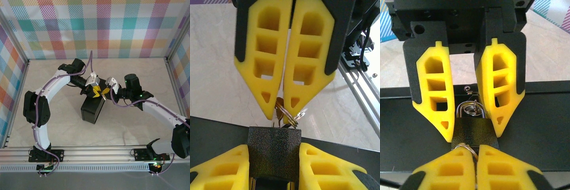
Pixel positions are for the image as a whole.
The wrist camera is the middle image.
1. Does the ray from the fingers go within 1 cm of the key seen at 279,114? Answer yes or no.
no
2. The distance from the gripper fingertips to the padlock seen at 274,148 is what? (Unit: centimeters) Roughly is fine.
roughly 1 cm
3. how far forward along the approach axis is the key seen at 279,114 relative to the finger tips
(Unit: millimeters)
roughly 7 mm
